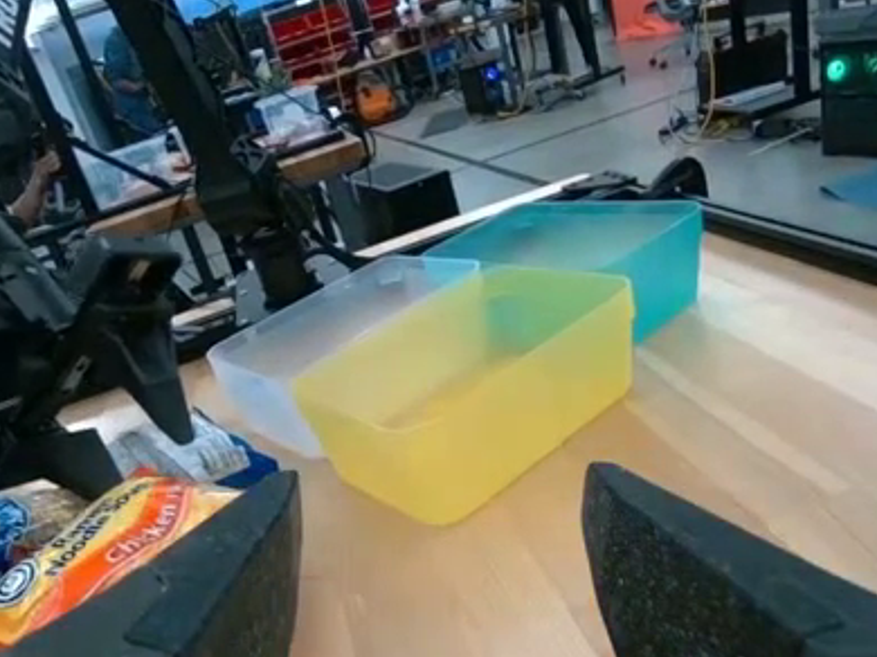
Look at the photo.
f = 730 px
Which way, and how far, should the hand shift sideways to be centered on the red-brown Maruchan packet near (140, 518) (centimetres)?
left: 12.1 cm
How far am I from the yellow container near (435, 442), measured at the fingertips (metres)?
0.250 m
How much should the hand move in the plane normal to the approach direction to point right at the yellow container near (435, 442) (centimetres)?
right: 2.0 cm and down: 9.6 cm
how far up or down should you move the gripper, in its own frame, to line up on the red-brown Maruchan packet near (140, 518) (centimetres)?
down: 12.5 cm
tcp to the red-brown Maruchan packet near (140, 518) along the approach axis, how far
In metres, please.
0.206 m
